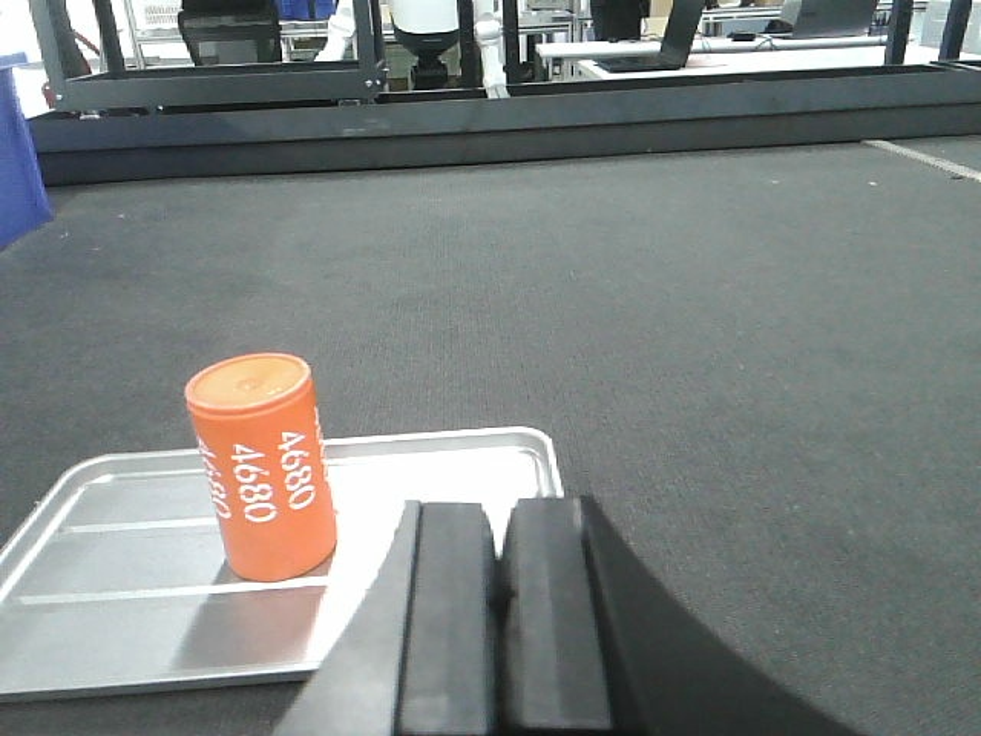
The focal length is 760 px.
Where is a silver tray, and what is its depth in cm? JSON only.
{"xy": [445, 459], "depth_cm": 37.6}
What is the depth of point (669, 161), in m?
0.914
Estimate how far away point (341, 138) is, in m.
0.948
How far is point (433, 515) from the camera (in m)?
0.108
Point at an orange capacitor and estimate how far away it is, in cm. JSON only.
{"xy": [262, 468], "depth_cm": 28.2}
